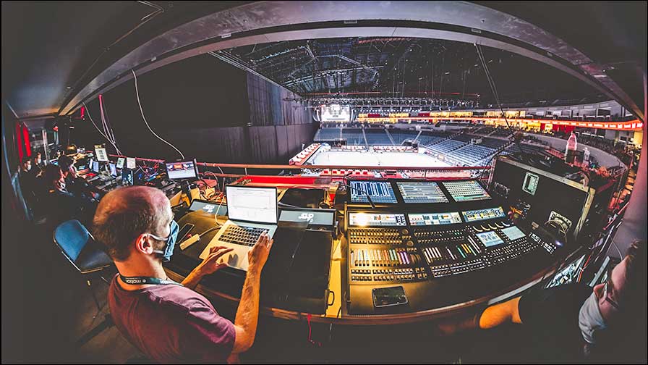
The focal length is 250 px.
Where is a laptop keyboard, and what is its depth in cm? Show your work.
Position in the image: (241, 235)
Opposite edges: (218, 238), (267, 229)
Apparent size = sqrt((267 - 218)^2 + (238 - 229)^2) = 50 px
True size: about 24.0 cm
Depth = focal length * true size / apparent size = 250 * 24.0 / 50 = 120.0 cm
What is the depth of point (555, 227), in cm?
130.2
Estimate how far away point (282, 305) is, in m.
0.943
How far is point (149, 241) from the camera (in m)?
0.875
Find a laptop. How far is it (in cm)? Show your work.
Position in the image: (245, 222)
Opposite edges: (223, 261), (264, 187)
Apparent size = sqrt((264 - 223)^2 + (261 - 187)^2) = 85 px
True size: about 42.2 cm
Depth = focal length * true size / apparent size = 250 * 42.2 / 85 = 124.1 cm
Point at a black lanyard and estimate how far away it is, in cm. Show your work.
Position in the image: (147, 280)
Opposite edges: (119, 277), (181, 284)
Apparent size = sqrt((181 - 119)^2 + (284 - 277)^2) = 62 px
True size: about 21.0 cm
Depth = focal length * true size / apparent size = 250 * 21.0 / 62 = 84.7 cm
